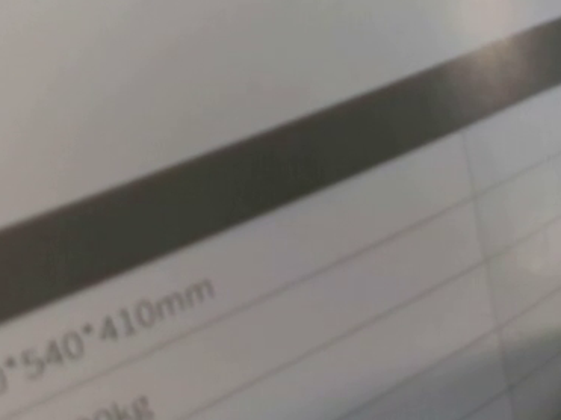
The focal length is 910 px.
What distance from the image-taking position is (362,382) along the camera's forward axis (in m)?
0.099

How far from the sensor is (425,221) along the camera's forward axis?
10.0 cm

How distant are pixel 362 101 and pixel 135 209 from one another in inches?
1.03

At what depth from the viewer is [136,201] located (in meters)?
0.088

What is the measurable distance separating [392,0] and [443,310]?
3.5cm

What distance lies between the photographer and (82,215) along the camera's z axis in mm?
86

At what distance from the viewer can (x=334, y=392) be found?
98 mm

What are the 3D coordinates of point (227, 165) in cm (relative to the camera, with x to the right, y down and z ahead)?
(-0.5, -0.4, 9.1)

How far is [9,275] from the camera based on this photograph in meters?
0.085

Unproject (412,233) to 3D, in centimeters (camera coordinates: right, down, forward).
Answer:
(1.4, 0.3, 10.0)

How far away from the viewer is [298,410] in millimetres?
97

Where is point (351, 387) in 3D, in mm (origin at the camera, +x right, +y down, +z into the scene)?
(8, 19, 99)

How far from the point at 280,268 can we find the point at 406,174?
0.017 metres

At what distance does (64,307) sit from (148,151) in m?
0.016

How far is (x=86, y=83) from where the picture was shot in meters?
0.085

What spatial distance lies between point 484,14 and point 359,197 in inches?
1.02

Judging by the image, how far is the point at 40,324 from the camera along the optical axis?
0.086 metres
